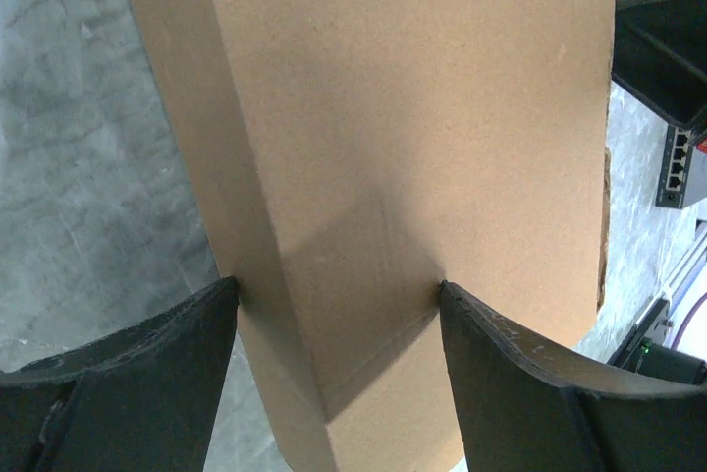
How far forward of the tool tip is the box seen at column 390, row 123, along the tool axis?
0.8 in
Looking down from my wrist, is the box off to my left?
No
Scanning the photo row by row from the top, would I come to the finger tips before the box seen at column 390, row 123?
No
